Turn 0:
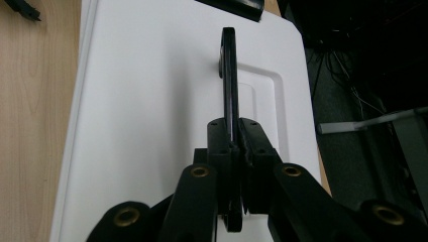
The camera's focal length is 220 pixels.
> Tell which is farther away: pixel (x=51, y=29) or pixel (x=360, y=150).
Pixel (x=360, y=150).
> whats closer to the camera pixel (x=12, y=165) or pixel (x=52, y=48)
Pixel (x=12, y=165).
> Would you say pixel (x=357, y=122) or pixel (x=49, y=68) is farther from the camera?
Pixel (x=357, y=122).
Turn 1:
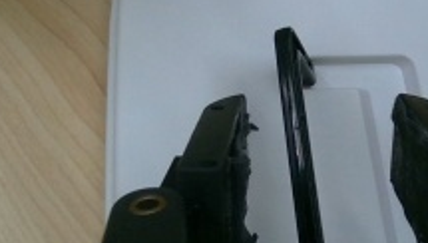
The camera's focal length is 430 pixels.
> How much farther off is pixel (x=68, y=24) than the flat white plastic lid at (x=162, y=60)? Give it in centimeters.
Around 3.2 cm.
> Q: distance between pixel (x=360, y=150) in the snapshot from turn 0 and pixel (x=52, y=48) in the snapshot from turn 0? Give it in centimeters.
Around 182.8 cm.
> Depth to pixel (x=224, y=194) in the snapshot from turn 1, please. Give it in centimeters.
Around 7.7 cm.
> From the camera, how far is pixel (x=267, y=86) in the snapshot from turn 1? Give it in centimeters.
Around 19.6 cm.
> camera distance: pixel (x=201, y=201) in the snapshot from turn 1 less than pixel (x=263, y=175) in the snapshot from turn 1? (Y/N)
Y.
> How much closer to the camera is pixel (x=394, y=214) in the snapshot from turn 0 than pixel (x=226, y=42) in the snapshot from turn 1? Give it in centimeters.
14.8 cm.
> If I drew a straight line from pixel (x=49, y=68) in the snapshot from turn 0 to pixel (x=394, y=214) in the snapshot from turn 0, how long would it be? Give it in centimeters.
Around 36.6 cm.
